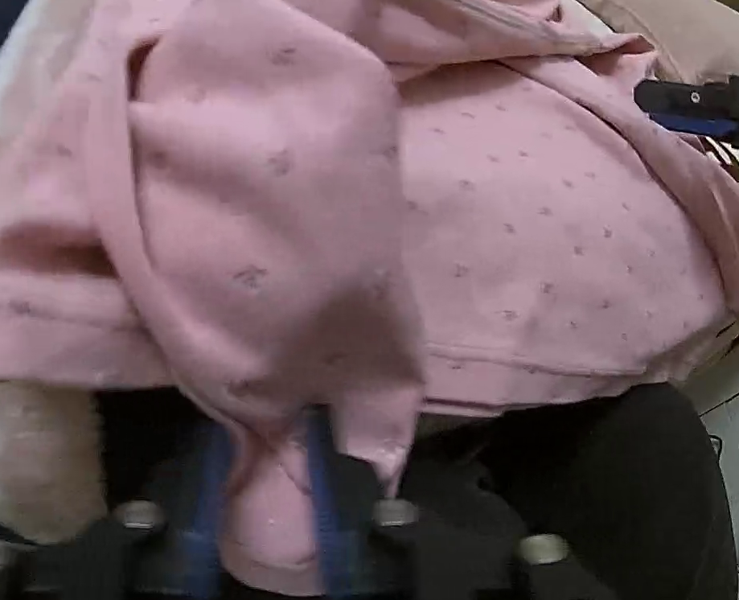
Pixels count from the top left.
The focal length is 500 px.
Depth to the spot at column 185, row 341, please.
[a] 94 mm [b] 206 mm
[a] 94 mm

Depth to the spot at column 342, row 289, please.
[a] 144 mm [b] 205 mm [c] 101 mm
[c] 101 mm

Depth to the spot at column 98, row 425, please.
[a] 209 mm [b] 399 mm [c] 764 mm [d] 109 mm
[d] 109 mm

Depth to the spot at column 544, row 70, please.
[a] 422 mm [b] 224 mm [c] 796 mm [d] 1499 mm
[b] 224 mm

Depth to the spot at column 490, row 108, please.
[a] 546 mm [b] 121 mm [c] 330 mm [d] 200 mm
[d] 200 mm

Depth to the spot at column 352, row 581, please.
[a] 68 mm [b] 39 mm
[a] 68 mm

